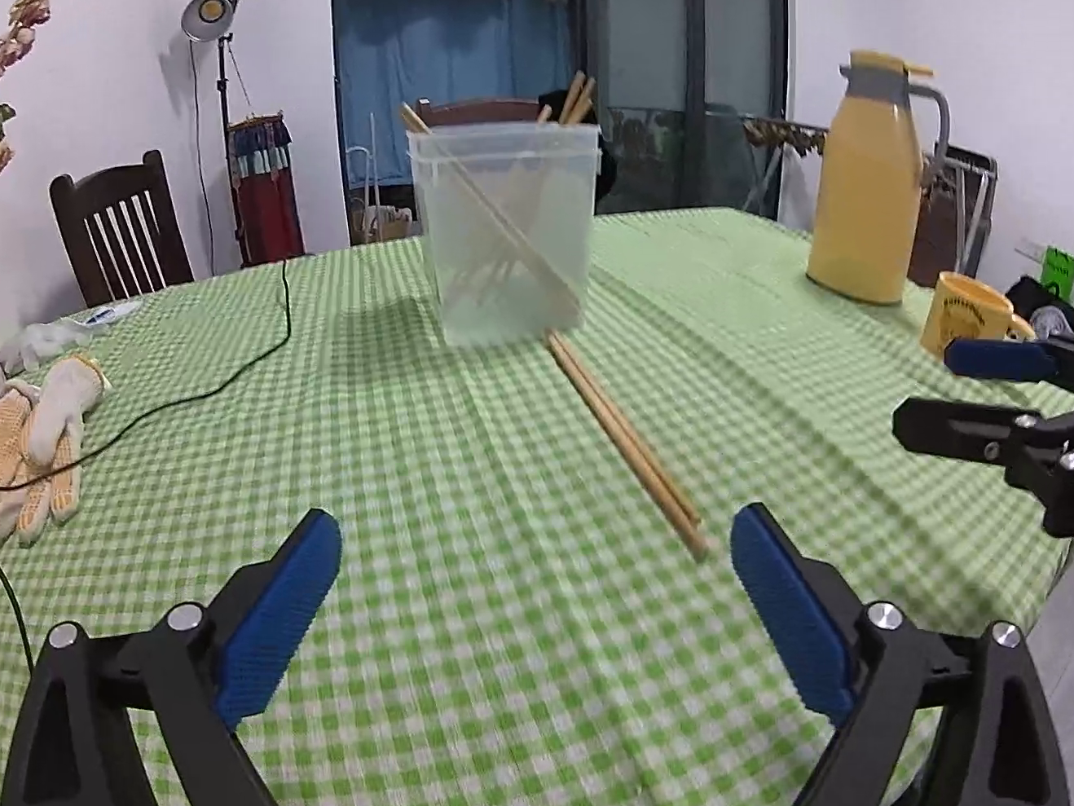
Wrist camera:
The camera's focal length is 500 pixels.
If the aim is to nudge the chopstick at 671,502 so it ends up further from the yellow mug at 961,307, should the gripper contact the chopstick at 671,502 on its right or left side from the camera's perspective? Answer: Right
Keeping the chopstick at 671,502 visible while masking the yellow mug at 961,307, from which side of the image should a card slide in: right or left? Answer: Right
If the chopstick at 671,502 and the yellow insulated jug at 871,178 swapped places, would the chopstick at 671,502 end up farther from the camera than it is now? Answer: Yes
After a horizontal flip (left swapped with right), which half of the image would the yellow insulated jug at 871,178 be in, right or left? Answer: Left
Moving the yellow insulated jug at 871,178 away from the photo's centre by pushing: which side is the pusher on, right or left? Answer: Left
If you slide a card upward over the picture from the bottom, which of the yellow insulated jug at 871,178 or the chopstick at 671,502 disappears later? Answer: The yellow insulated jug
